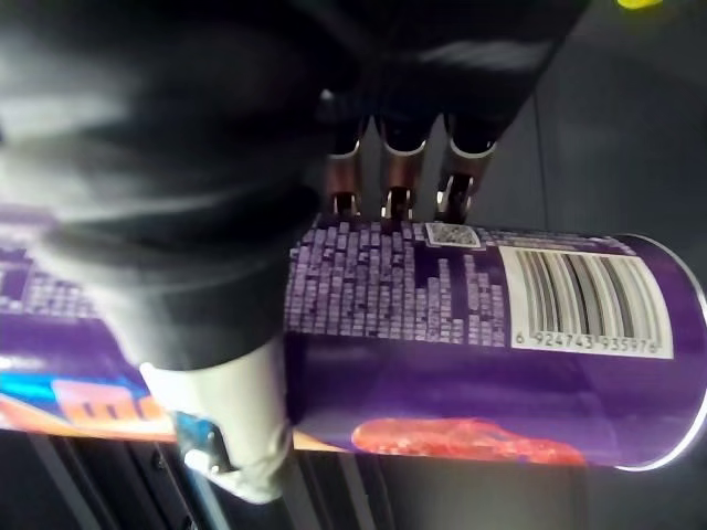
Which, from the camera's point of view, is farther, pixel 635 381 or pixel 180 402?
pixel 635 381

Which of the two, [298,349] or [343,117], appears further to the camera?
[298,349]

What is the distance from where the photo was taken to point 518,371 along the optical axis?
0.090 m

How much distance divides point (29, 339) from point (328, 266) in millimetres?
82

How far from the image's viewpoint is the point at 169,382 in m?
0.065

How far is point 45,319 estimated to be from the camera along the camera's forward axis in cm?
8.9

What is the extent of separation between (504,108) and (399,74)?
0.031 m

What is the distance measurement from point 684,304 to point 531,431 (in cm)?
5.8

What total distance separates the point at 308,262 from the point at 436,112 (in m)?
0.051

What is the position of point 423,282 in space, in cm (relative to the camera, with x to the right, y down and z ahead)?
(2.3, 0.1, 9.7)

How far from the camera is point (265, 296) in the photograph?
61mm

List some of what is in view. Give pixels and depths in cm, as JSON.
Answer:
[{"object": "purple can", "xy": [475, 332], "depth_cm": 9.1}]

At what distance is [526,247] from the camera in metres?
0.102

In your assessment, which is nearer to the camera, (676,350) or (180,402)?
(180,402)

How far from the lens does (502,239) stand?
0.346 ft

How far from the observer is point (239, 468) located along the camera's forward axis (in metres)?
0.080

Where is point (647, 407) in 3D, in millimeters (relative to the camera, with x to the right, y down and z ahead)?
(82, 35, 90)

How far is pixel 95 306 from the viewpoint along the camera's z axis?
0.092 m
